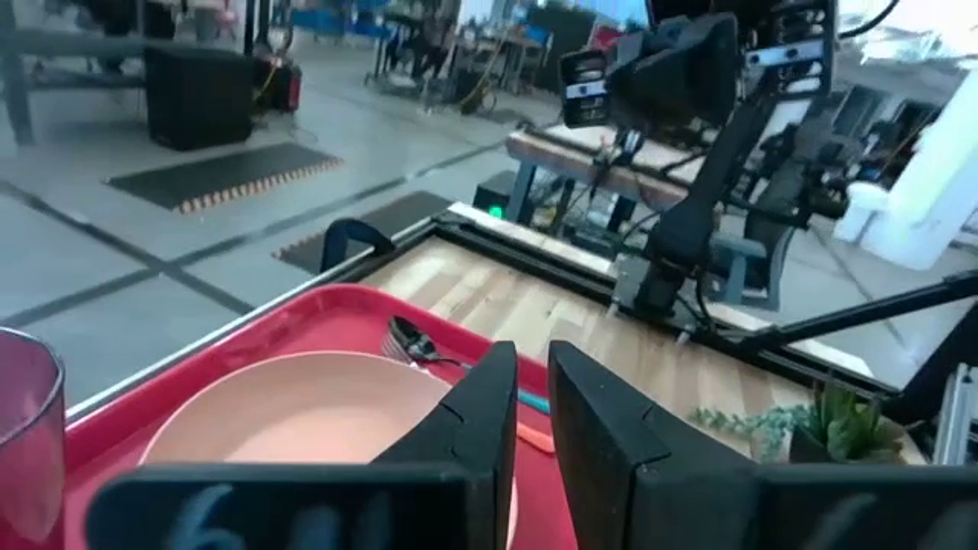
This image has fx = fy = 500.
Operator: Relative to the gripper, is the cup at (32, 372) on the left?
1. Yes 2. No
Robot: 1
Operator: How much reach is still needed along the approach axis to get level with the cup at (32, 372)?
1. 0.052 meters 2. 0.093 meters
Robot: 2
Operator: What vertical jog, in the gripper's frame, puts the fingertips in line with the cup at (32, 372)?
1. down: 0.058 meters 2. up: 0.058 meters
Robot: 1
